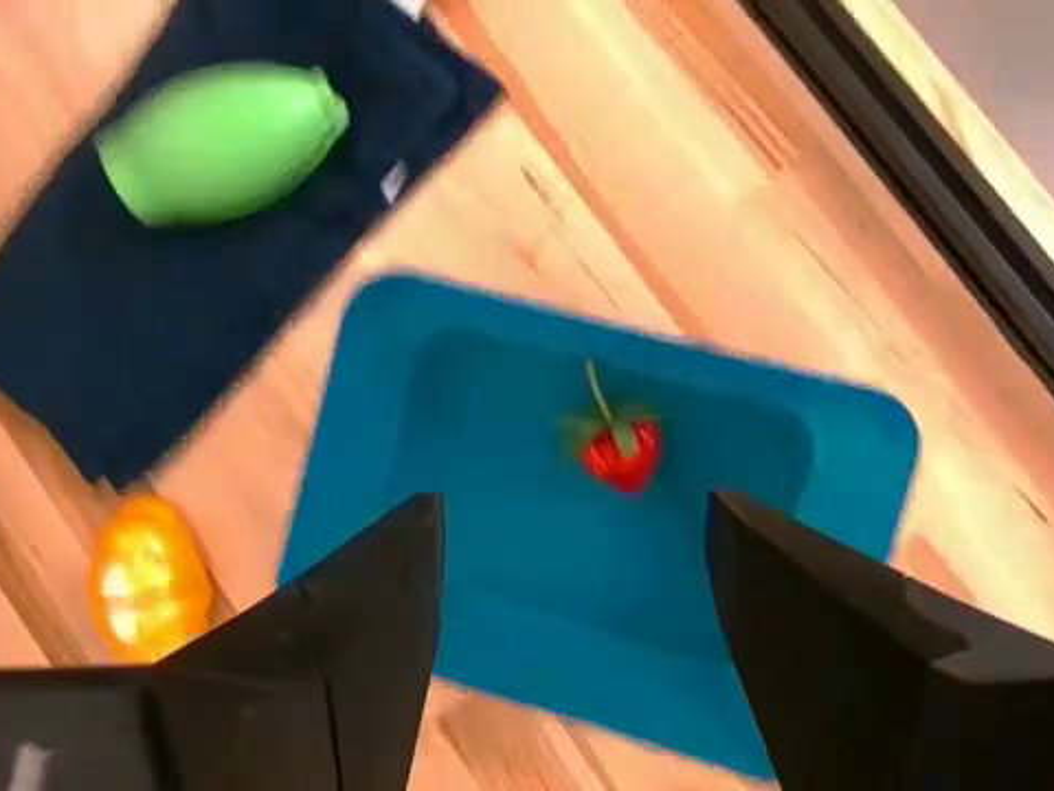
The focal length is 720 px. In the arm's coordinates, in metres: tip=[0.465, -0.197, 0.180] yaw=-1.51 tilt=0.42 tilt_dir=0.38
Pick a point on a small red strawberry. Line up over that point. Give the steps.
Small red strawberry: at (620, 449)
Spot straight below the gripper: (604, 465)
Error right in the picture ≈ 0.005 m
Error up in the picture ≈ 0.006 m
Picture right, in the arm's axes = (cos(yaw), sin(yaw)) = (cos(-1.51), sin(-1.51)) = (0.061, -0.998)
Picture up, in the arm's axes = (-sin(yaw), cos(yaw)) = (0.998, 0.061)
Move = error right * picture right + error up * picture up = 0.005 * (0.061, -0.998) + 0.006 * (0.998, 0.061) = (0.006, -0.005) m
New position = tip + move = (0.465, -0.197) + (0.006, -0.005) = (0.471, -0.202) m
Distance to move = sqrt(0.006^2 + (-0.005)^2) = 0.008 m
Already lined up (within 0.02 m)? 0.008 < 0.02, so yes
